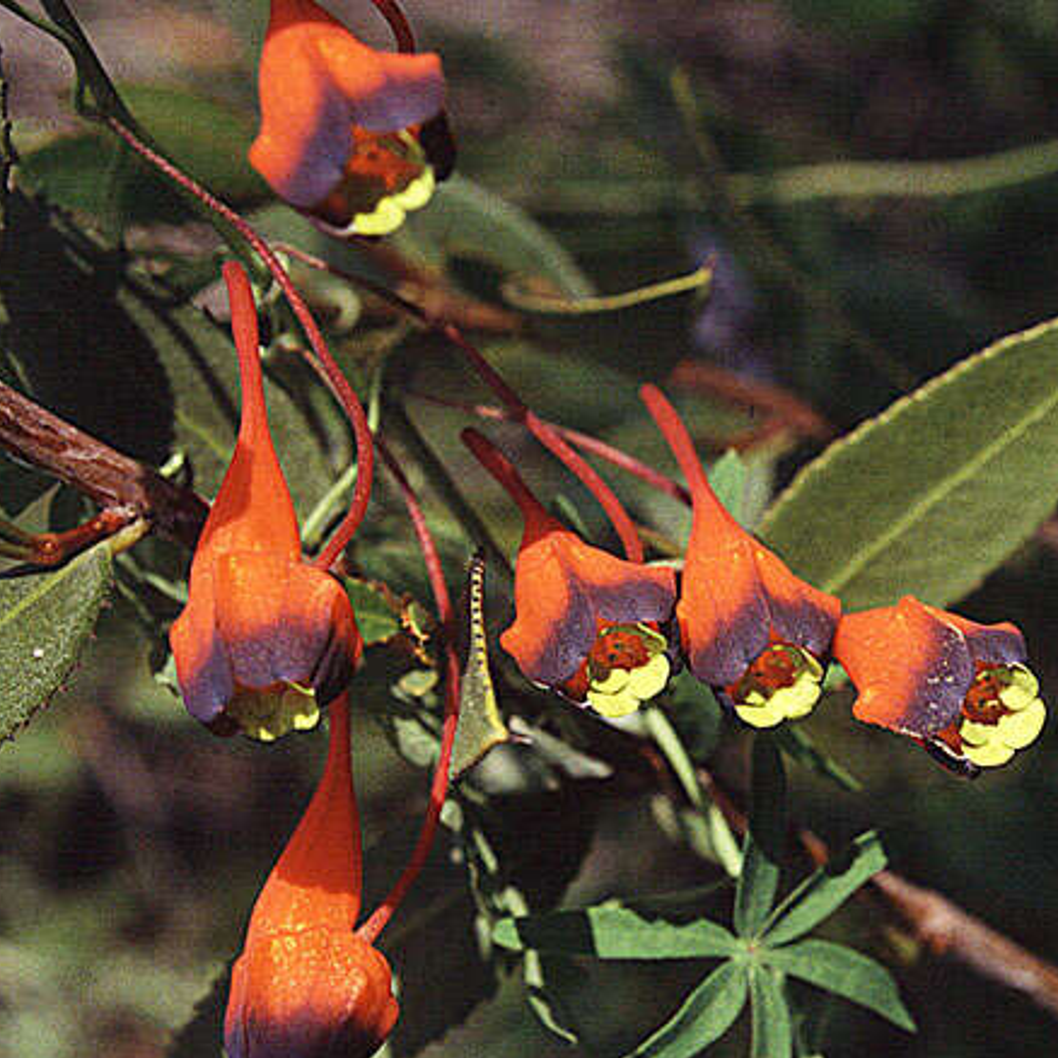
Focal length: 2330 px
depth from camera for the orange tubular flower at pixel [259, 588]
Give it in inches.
5.8 inches

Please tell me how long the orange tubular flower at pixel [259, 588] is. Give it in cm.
3.0 centimetres

